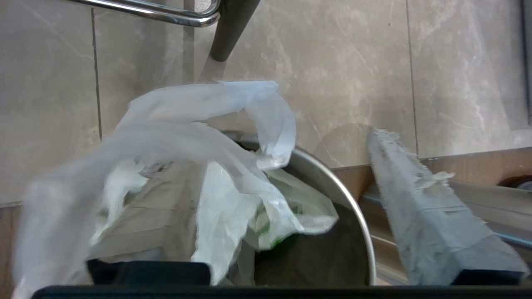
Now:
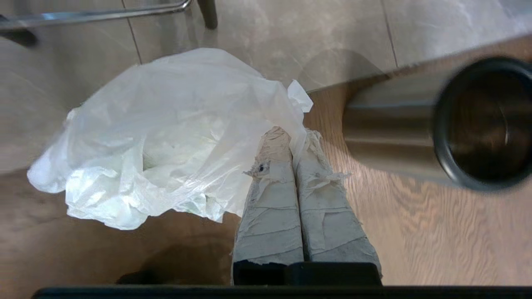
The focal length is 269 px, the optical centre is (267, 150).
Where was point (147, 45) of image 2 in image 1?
[114, 57]
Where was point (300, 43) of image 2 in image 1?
[323, 108]
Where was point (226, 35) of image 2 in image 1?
[235, 74]
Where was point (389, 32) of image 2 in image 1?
[414, 117]
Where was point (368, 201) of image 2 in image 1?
out of view
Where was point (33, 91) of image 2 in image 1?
out of view
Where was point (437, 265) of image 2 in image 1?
out of view
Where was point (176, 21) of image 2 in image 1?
[168, 37]
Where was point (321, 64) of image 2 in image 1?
[342, 138]
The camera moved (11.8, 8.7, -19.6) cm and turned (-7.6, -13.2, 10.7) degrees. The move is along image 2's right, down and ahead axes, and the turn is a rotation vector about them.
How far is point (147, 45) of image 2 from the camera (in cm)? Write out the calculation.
In image 1: (114, 57)
Lens distortion: small
With the camera's turn undone = (114, 57) rotated by (7.6, 13.2, -10.7) degrees = (166, 51)
Disparity in x = 166 - 147 = 19 px
Pixels from centre = 166 - 267 = -101 px
Depth = (focal length * move right - pixels from centre * move ahead) / disparity = (269 * 11.8 - (-101) * (-19.6)) / 19 = (3174.2 - 1979.6) / 19 = 1194.6 / 19 = 62.9 cm
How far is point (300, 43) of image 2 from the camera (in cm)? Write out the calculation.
In image 1: (323, 108)
Lens distortion: small
With the camera's turn undone = (323, 108) rotated by (7.6, 13.2, -10.7) degrees = (381, 49)
Disparity in x = 381 - 300 = 81 px
Pixels from centre = 381 - 267 = 114 px
Depth = (focal length * move right - pixels from centre * move ahead) / disparity = (269 * 11.8 - 114 * (-19.6)) / 81 = (3174.2 - (-2234.4)) / 81 = 5408.6 / 81 = 66.8 cm
